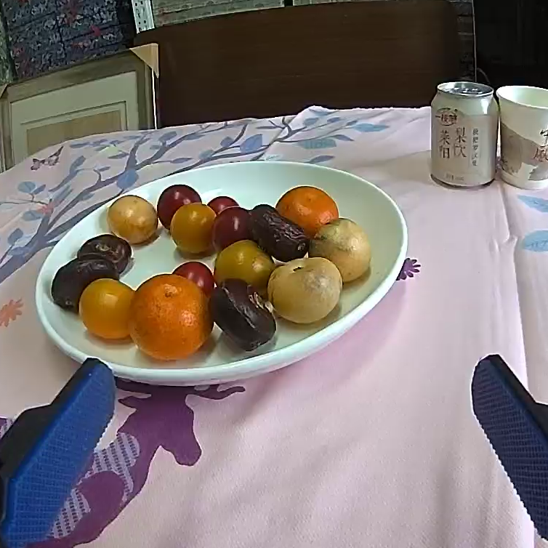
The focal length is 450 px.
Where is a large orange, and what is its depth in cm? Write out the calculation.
Position in the image: (168, 309)
Endpoints: (129, 317), (211, 317)
Size in the image = 211 - 129 = 82 px
Actual size ~ 4.3 cm
Distance = focal length * actual size / size in the image = 450 * 4.3 / 82 = 23.6 cm
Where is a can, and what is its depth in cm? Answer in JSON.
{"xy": [464, 112], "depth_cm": 36.1}
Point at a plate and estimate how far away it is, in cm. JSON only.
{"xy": [257, 181], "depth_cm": 39.8}
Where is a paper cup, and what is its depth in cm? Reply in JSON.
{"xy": [532, 115], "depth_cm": 33.5}
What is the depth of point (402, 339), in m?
0.24
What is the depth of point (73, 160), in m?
0.58
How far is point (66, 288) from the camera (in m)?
0.26
